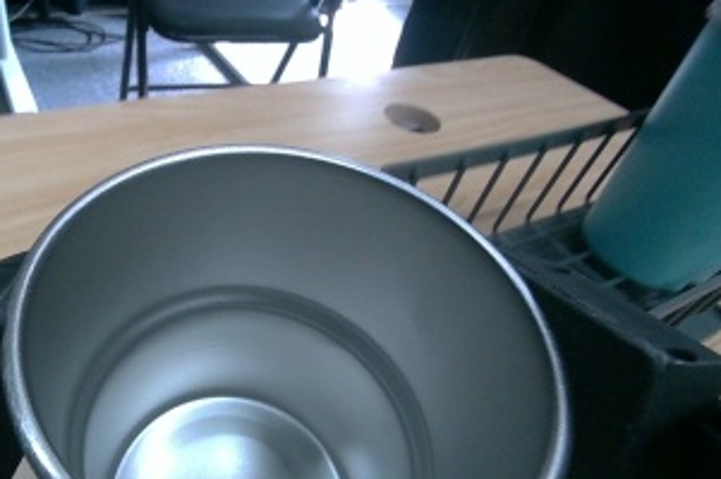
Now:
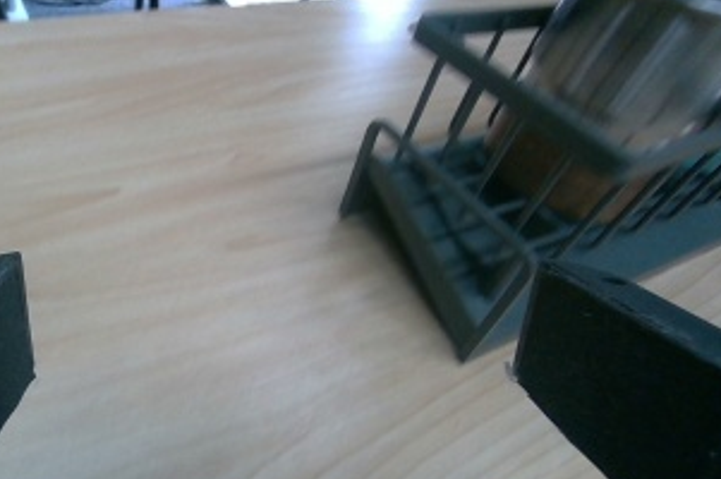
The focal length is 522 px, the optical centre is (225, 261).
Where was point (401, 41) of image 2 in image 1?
[378, 127]
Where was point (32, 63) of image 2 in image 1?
[10, 165]
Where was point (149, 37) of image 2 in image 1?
[128, 131]
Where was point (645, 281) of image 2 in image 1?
hidden
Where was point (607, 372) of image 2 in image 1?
on the gripper
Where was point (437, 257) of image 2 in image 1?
hidden
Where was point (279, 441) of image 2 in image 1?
out of view
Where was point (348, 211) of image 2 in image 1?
hidden
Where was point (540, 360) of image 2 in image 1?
on the gripper
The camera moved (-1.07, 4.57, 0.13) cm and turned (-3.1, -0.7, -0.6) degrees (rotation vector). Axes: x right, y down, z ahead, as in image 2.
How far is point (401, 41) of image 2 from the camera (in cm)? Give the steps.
In image 1: (378, 127)
Lens distortion: small
Corrected for the turn = (378, 127) rotated by (3.1, 0.7, 0.6) degrees = (389, 98)
Parallax in y = 98 - 41 = 57 px
Pixels from centre = 98 - 261 = -163 px
Depth = (focal length * move down - pixels from centre * move ahead) / parallax = (522 * 4.57 - (-163) * 0.13) / 57 = (2385.54 - (-21.19)) / 57 = 2406.73 / 57 = 42.2 cm
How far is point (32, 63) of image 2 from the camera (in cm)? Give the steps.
In image 1: (10, 165)
Lens distortion: small
Corrected for the turn = (10, 165) rotated by (3.1, 0.7, 0.6) degrees = (16, 134)
Parallax in y = 134 - 63 = 71 px
Pixels from centre = 134 - 261 = -127 px
Depth = (focal length * move down - pixels from centre * move ahead) / parallax = (522 * 4.57 - (-127) * 0.13) / 71 = (2385.54 - (-16.51)) / 71 = 2402.05 / 71 = 33.8 cm
